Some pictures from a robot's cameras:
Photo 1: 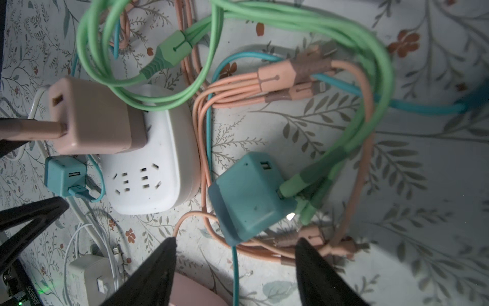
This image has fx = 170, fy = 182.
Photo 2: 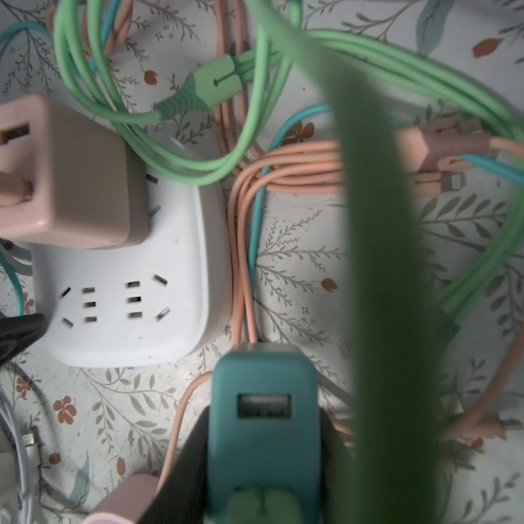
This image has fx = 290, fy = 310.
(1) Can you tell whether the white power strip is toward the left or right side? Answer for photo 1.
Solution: left
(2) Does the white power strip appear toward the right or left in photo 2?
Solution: left
